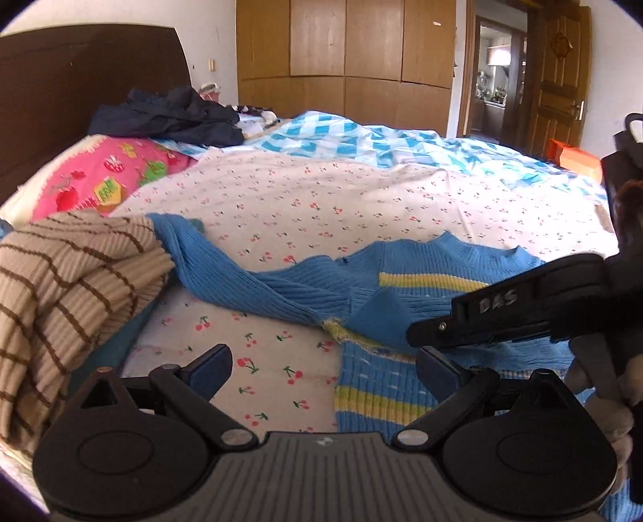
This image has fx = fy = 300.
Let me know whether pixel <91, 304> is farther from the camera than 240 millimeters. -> No
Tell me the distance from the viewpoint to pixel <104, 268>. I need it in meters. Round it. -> Approx. 0.19 meters
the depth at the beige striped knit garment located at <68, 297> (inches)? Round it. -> Approx. 6 inches
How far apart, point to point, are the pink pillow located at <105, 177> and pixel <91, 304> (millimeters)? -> Approx. 408 millimeters
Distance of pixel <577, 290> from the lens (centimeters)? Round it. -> Approx. 8 centimeters
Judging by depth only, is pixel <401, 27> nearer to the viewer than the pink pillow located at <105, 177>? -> No
